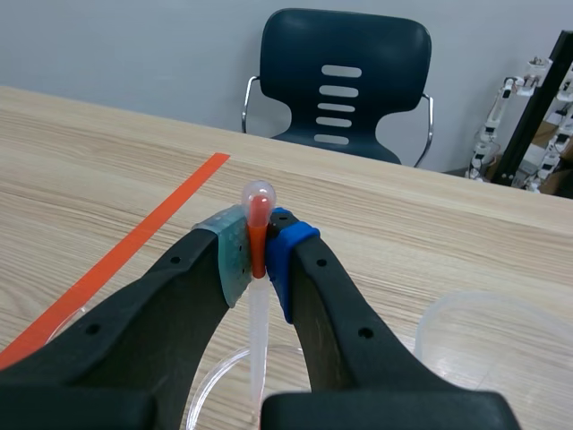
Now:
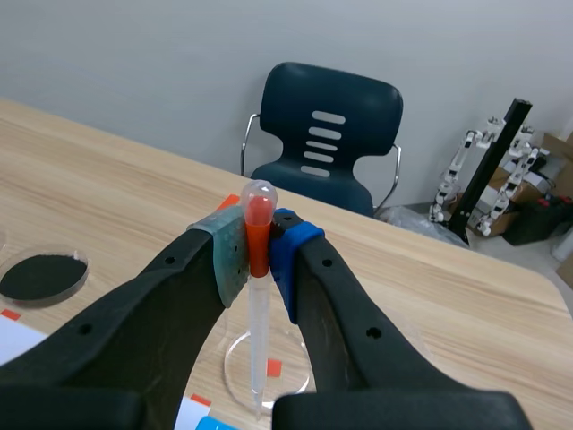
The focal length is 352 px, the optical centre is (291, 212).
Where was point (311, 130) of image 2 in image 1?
[322, 89]
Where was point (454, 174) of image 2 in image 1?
[491, 131]
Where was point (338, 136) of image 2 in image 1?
[355, 93]
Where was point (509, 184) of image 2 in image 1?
[560, 135]
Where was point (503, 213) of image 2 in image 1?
[553, 172]
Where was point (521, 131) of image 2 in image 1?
[571, 70]
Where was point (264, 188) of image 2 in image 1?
moved
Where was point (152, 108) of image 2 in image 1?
[136, 83]
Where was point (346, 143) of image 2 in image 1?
[366, 101]
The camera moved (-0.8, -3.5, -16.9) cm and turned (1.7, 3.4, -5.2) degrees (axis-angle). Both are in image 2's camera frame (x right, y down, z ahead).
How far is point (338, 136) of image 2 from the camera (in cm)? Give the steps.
In image 1: (355, 93)
Lens distortion: small
With the camera's turn undone = (355, 93) rotated by (-1.7, -3.4, 5.2) degrees = (343, 111)
Parallax in y = 111 - 136 = -25 px
Pixels from centre = 111 - 212 = -101 px
Depth = (focal length * move down - pixels from centre * move ahead) / parallax = (352 * (-3.5) - (-101) * (-16.9)) / (-25) = (-1232 - 1706.9) / (-25) = -2938.9 / (-25) = 117.6 cm
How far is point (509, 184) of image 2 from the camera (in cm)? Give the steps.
In image 1: (560, 135)
Lens distortion: small
With the camera's turn undone = (560, 135) rotated by (-1.7, -3.4, 5.2) degrees = (532, 171)
Parallax in x = 532 - 509 = 23 px
Pixels from centre = 532 - 291 = 241 px
Depth = (focal length * move right - pixels from centre * move ahead) / parallax = (352 * (-0.8) - 241 * (-16.9)) / 23 = (-281.6 - (-4072.9)) / 23 = 3791.3 / 23 = 164.8 cm
